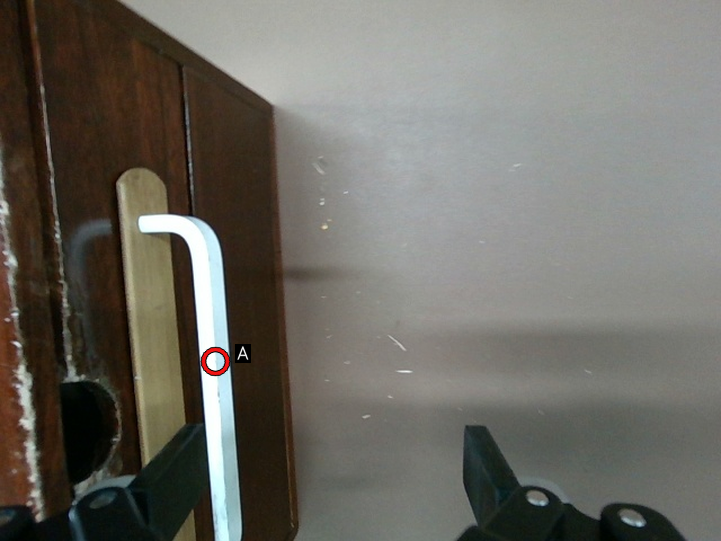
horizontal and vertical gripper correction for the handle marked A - 5 centimetres to the left, 3 centimetres up
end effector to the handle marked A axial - 2 centimetres
